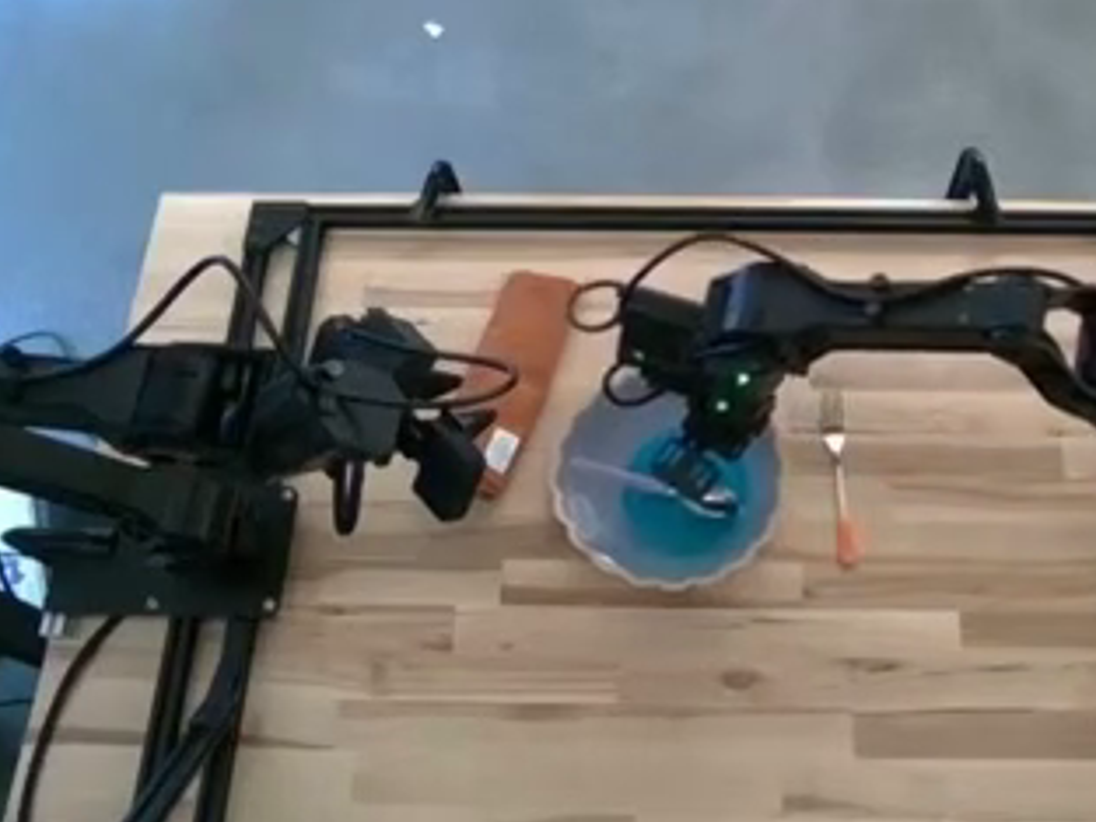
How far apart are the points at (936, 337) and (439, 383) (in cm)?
39.7
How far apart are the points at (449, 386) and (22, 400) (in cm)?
30.9
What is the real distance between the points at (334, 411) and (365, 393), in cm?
2.6
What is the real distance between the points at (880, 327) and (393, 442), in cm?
36.1
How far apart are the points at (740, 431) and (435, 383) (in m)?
0.258
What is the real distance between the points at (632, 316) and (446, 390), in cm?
16.9
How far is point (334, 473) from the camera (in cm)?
80.0
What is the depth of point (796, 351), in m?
0.810
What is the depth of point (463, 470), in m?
0.791
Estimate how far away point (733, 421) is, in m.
0.951
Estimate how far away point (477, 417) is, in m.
0.874
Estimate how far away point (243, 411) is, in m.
0.710
